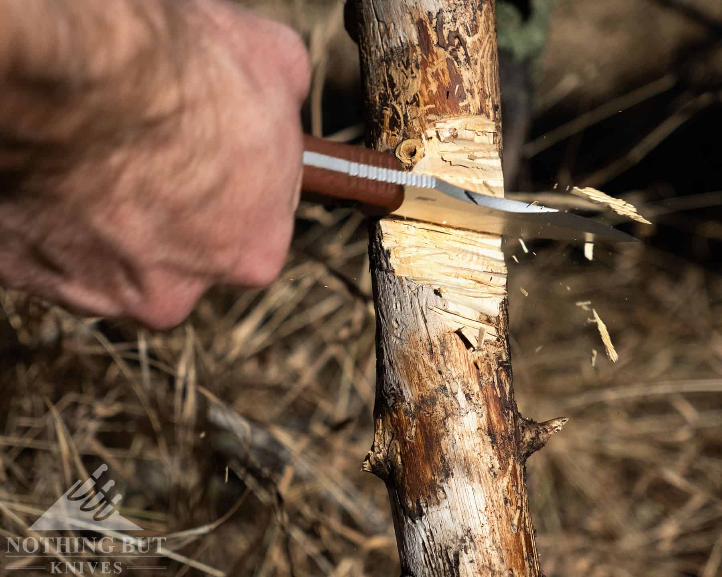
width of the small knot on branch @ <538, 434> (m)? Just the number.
0.012
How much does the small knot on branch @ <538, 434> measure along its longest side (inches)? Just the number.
0.8
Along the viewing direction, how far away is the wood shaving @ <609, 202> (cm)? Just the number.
30.9
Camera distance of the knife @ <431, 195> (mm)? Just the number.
257
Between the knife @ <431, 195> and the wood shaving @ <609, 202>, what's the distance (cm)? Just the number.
9.2
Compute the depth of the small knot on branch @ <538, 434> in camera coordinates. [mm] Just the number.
277
